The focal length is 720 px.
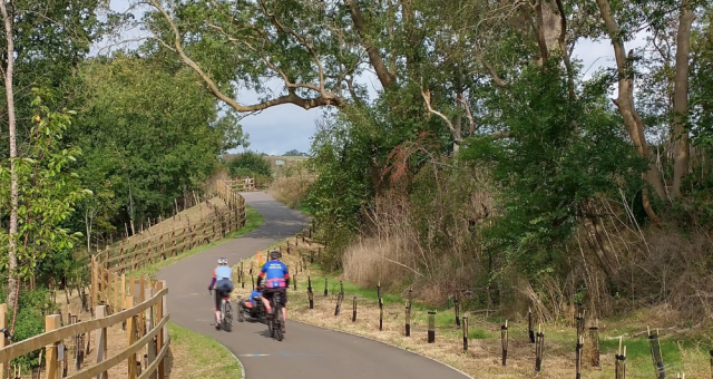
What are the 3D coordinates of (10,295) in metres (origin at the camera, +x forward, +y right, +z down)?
(15.42, -7.42, 2.28)

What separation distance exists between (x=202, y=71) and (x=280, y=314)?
17.8 meters

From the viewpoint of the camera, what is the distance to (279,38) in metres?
32.1

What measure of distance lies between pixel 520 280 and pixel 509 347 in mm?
4184

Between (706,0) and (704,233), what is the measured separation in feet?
17.2

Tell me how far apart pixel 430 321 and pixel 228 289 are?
4952 mm

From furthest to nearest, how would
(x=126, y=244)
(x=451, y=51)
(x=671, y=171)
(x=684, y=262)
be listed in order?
1. (x=126, y=244)
2. (x=451, y=51)
3. (x=671, y=171)
4. (x=684, y=262)

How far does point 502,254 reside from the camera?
19.0 metres

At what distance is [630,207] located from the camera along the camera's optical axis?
19.4 meters

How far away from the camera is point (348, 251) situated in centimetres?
2759

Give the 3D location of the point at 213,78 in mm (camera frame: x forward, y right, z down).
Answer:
(31750, -6326, -4898)

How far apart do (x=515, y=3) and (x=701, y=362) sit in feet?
40.6

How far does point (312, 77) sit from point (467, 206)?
1251 cm

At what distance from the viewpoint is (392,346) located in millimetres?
14117

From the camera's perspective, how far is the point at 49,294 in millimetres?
23609

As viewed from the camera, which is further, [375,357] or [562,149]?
[562,149]

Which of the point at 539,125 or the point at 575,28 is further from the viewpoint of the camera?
the point at 575,28

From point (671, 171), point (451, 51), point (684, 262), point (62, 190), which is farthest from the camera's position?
point (451, 51)

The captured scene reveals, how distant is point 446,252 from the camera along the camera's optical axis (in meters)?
22.5

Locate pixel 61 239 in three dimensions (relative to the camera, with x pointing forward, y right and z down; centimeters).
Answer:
(1280, -525, 88)

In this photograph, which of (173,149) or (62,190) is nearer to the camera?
(62,190)

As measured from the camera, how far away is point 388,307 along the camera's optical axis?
20.1 meters

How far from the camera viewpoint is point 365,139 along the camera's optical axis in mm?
30625
